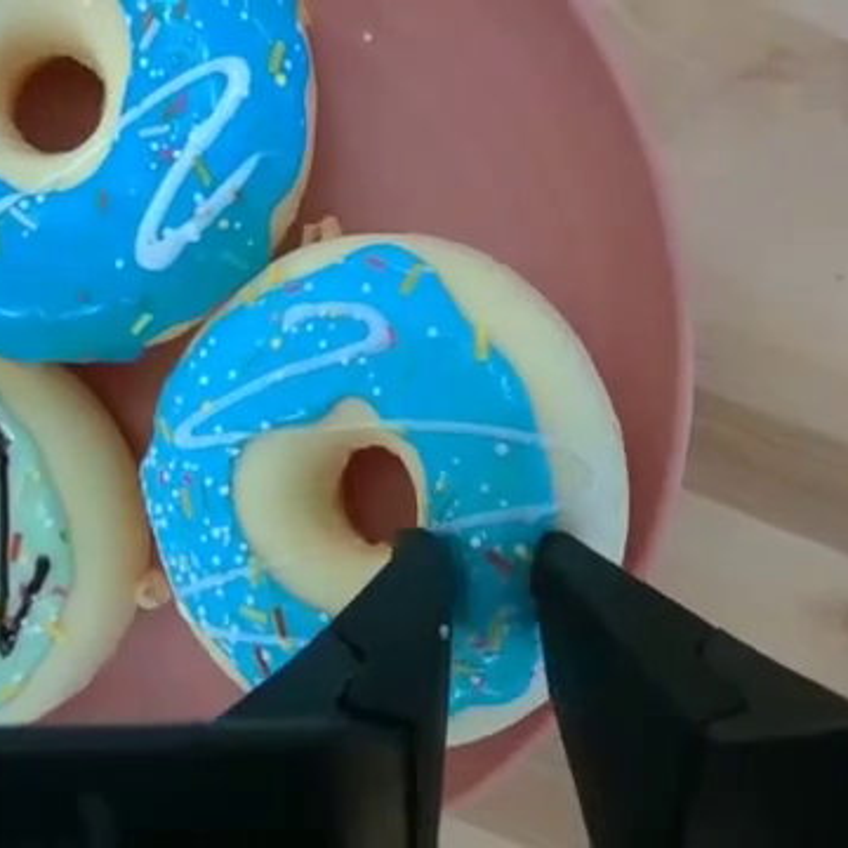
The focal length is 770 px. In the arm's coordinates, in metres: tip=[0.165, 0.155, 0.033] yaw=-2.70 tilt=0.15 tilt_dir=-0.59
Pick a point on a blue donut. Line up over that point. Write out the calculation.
Blue donut: pixel (368, 481)
Spot straight below the gripper: (492, 558)
Error right in the image: about -0.021 m
Error up in the image: about 0.005 m
Image right, in the arm's axes = (cos(yaw), sin(yaw)) = (cos(-2.70), sin(-2.70)) = (-0.904, -0.427)
Image up, in the arm's axes = (-sin(yaw), cos(yaw)) = (0.427, -0.904)
Move = error right * image right + error up * image up = -0.021 * (-0.904, -0.427) + 0.005 * (0.427, -0.904) = (0.021, 0.004) m
Target = tip + move = (0.165, 0.155) + (0.021, 0.004) = (0.186, 0.159) m
Distance to move = sqrt(0.021^2 + 0.004^2) = 0.021 m
Lined up to begin with (within 0.02 m)? 0.021 >= 0.02, so no
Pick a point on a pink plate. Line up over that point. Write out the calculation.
Pink plate: pixel (592, 260)
Spot straight below the gripper: (492, 558)
Error right in the image: about 0.016 m
Error up in the image: about 0.041 m
Image right, in the arm's axes = (cos(yaw), sin(yaw)) = (cos(-2.70), sin(-2.70)) = (-0.904, -0.427)
Image up, in the arm's axes = (-sin(yaw), cos(yaw)) = (0.427, -0.904)
Move = error right * image right + error up * image up = 0.016 * (-0.904, -0.427) + 0.041 * (0.427, -0.904) = (0.003, -0.044) m
Target = tip + move = (0.165, 0.155) + (0.003, -0.044) = (0.168, 0.111) m
Distance to move = sqrt(0.003^2 + (-0.044)^2) = 0.044 m
Lined up to begin with (within 0.02 m)? 0.044 >= 0.02, so no
